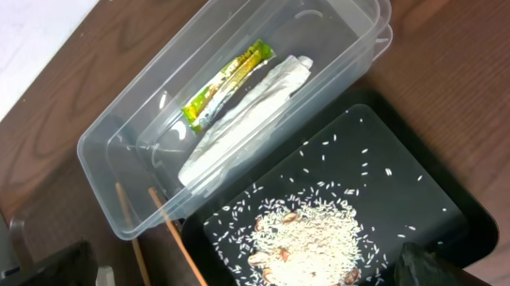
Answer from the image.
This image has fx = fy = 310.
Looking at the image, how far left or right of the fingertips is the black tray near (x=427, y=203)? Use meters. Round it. right: 0.18 m
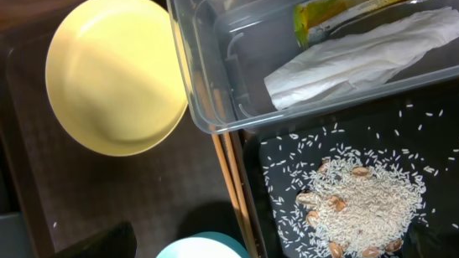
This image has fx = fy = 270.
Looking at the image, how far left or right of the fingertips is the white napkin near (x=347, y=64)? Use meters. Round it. right: 0.08 m
